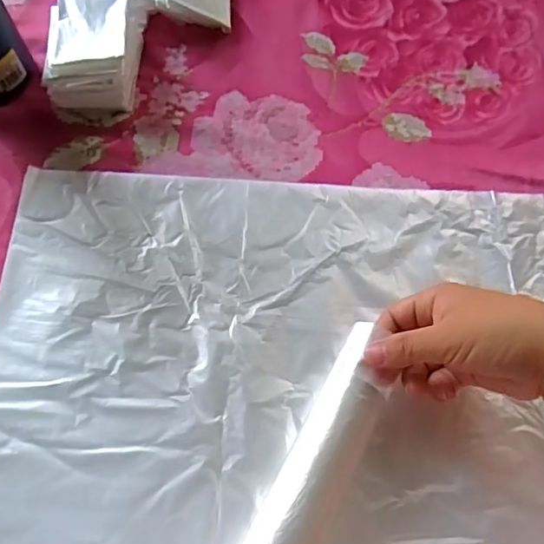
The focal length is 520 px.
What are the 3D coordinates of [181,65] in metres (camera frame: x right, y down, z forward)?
(-0.082, -0.187, 0.469)

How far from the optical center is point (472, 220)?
0.408 m

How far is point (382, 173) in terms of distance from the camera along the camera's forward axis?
43.1 cm

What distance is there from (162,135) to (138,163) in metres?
0.034

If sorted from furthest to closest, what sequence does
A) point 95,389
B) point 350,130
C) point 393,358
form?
point 350,130, point 95,389, point 393,358

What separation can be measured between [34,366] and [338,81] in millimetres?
345

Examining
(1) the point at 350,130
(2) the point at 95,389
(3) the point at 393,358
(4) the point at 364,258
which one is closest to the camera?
(3) the point at 393,358

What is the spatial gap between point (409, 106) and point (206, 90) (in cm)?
17.8

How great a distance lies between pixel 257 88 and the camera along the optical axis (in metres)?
0.462

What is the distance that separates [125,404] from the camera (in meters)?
0.347

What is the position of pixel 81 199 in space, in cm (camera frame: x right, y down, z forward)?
(-15.1, -5.7, 40.7)

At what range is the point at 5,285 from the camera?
1.237 ft

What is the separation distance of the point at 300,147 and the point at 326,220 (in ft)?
0.250

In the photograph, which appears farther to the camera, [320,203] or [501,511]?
[320,203]

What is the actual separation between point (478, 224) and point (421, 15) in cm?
23.0

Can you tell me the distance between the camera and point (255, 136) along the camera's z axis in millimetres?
440

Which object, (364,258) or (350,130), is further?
(350,130)

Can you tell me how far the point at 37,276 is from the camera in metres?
0.379

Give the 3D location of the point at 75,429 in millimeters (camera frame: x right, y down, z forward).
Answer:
(-131, 104, 338)

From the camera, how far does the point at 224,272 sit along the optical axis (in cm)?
38.5

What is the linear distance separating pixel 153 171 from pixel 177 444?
0.711 ft

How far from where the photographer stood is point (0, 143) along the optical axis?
43.6 centimetres
